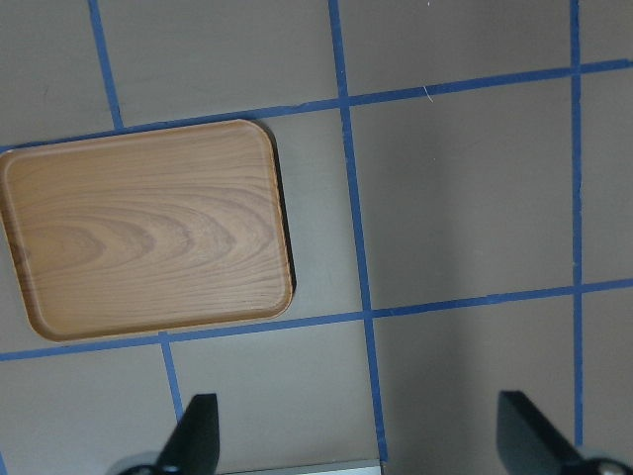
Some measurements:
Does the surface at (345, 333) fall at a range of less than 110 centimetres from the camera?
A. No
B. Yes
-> B
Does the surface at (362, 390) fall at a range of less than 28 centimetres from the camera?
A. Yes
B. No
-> B
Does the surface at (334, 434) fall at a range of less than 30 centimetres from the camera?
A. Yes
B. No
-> B
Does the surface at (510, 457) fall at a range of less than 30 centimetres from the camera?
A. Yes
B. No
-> A
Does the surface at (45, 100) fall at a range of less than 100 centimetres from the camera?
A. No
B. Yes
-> B
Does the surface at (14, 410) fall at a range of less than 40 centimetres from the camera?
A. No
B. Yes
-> A
